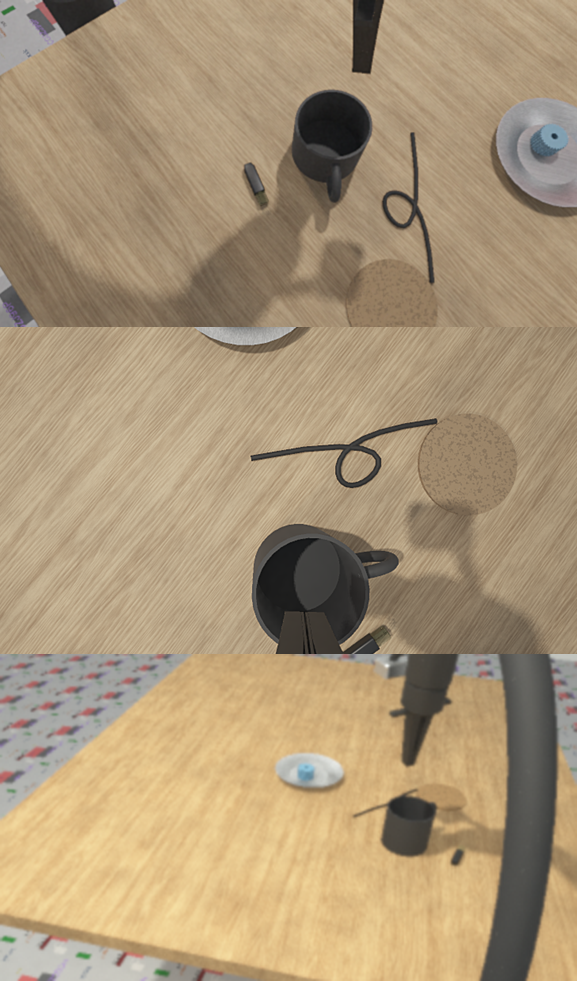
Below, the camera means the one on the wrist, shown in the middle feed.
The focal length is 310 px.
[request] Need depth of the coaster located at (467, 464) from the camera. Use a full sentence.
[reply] The distance between the lens and the coaster located at (467, 464) is 0.313 meters.
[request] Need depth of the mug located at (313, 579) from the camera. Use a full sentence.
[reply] The distance from the camera to the mug located at (313, 579) is 0.297 meters.
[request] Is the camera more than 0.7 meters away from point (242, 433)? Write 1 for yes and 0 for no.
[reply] 0
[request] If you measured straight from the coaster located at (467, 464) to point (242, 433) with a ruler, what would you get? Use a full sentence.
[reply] From the coaster located at (467, 464) to point (242, 433) it is 0.223 meters.
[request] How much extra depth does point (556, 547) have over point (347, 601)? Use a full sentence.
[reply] The depth of point (556, 547) exceeds that of point (347, 601) by 0.066 meters.
